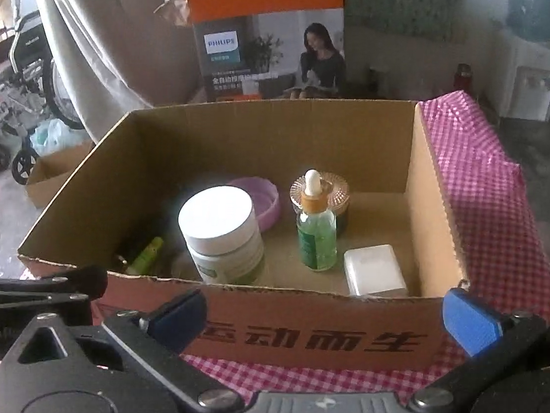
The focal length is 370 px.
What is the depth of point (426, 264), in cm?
25.8
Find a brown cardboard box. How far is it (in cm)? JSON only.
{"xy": [305, 320], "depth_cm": 18.7}
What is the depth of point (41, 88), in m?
1.141
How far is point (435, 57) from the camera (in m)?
1.444
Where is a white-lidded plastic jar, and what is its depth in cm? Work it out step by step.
Pixel: (217, 221)
Edge pixels: (188, 247), (259, 228)
Span in pixels = √((259 - 188)² + (247 - 228)²) = 73 px
Real span ≈ 4.5 cm
Distance from the camera = focal length · real span / span in pixels = 370 · 4.5 / 73 = 22.8 cm
